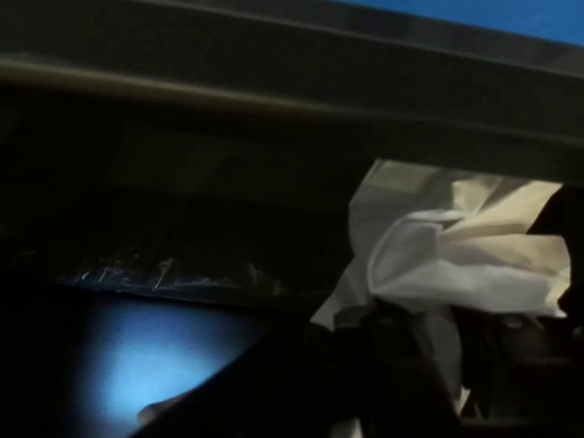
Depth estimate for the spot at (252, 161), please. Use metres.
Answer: 0.491 m.
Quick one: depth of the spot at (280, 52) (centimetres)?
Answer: 10.5 cm.
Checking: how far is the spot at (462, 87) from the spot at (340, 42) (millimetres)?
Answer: 26 mm.
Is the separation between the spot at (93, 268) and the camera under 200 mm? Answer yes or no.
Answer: No.
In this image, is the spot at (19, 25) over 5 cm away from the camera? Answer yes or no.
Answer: Yes.
